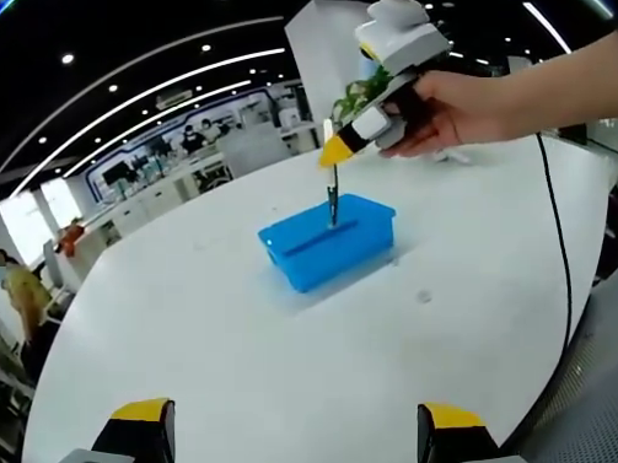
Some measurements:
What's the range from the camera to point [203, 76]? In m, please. 4.36 metres
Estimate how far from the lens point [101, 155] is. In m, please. 4.21 metres
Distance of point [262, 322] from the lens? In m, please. 0.29 metres
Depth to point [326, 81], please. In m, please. 2.95 metres
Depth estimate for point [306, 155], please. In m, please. 1.13 metres
